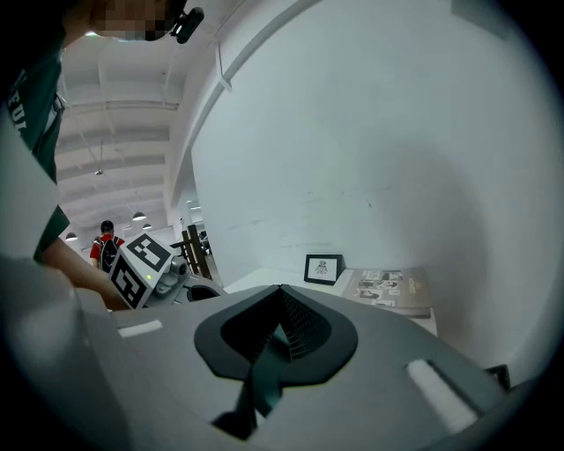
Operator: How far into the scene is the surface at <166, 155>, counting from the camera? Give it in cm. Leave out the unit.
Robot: 245.7
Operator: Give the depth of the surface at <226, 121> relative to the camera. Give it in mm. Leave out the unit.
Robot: 761
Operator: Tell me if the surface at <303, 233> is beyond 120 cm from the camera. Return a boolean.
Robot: False
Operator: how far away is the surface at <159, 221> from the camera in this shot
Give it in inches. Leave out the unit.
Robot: 156.7
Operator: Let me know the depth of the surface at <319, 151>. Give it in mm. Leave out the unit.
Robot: 438
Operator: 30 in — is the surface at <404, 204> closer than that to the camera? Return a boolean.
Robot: True
